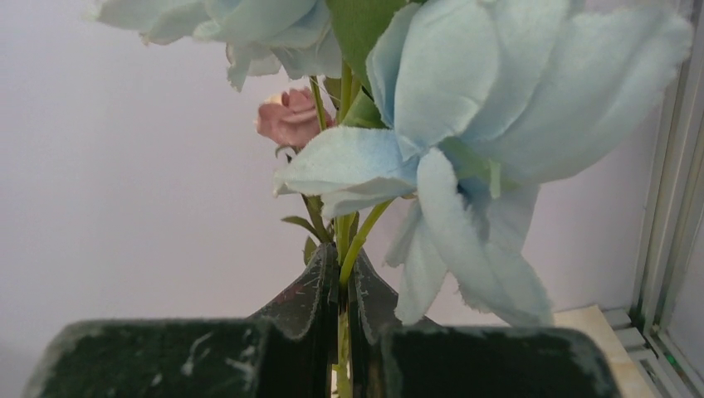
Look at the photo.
What depth would a depth sensor at the camera report for the spot at pixel (192, 74)? Roughly is fine.
about 321 mm

I'd like the distance from the camera to the spot at pixel (381, 312). Roughly is fine.
about 79 mm

Relative to the camera, is the spot at pixel (190, 291) farther off than the spot at pixel (488, 360)? True or false?
true

The spot at pixel (378, 259) vs the spot at pixel (520, 280): is the first one nearer the camera? True or false?
false

Please give distance of the spot at pixel (192, 74) from the spot at pixel (488, 360). Roughly is fine.
about 353 mm

the depth at the spot at pixel (327, 150)? Roughly is fine.
about 72 mm

